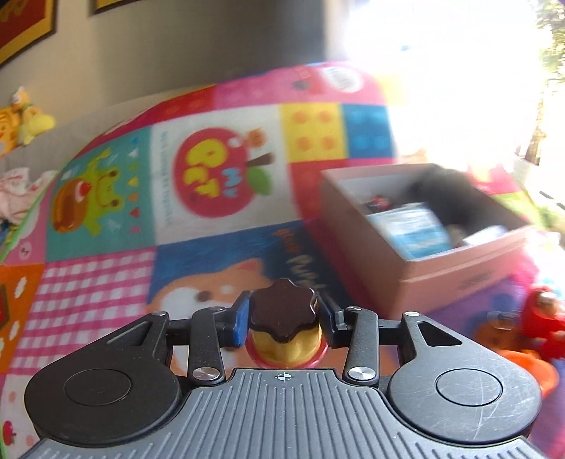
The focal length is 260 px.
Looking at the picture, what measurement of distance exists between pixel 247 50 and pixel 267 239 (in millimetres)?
1064

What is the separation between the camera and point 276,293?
0.417ft

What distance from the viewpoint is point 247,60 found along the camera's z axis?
39.45 inches

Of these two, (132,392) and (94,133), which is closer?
(132,392)

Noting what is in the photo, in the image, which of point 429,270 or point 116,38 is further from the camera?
point 116,38

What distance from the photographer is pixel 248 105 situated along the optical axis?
37.1 centimetres

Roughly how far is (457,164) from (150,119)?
1.935ft

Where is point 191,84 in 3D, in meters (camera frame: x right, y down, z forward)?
(-0.405, -0.657, 0.984)

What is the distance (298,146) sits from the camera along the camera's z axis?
0.382 metres

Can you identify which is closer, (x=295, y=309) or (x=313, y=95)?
(x=295, y=309)

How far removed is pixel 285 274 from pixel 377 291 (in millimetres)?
97

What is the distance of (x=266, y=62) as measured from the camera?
40.12 inches

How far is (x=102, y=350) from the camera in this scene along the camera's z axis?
0.061 meters

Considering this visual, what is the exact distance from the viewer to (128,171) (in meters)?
0.329

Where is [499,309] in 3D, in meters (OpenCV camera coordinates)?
(0.221, 0.078, 0.194)

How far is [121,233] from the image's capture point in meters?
0.316

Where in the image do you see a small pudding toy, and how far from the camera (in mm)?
(284, 327), 110 mm

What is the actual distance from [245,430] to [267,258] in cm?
25.4
